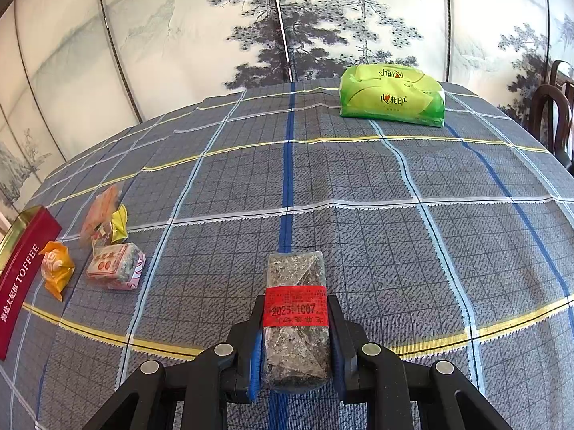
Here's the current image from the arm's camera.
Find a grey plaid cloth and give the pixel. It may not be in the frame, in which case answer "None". <375, 227>
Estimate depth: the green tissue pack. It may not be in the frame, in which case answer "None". about 240 millimeters
